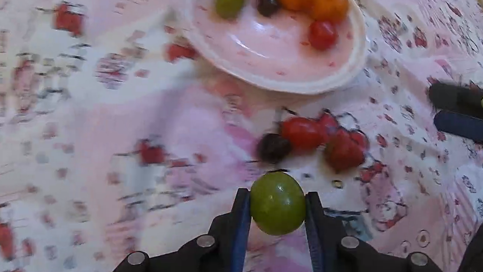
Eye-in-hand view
- Which border of the image, right or left, is nearer to the loose red fruits?
- Right
- If rows were numbered upward starting from the bottom edge, which of the loose red fruits or the green fruit at [278, 202] would be in a lower-numbered row?
- The green fruit
- If you guide a person sharing the camera's view toward the loose red fruits by clock directions, with 12 straight ahead, is it closer to 9 o'clock or 3 o'clock?
- 3 o'clock
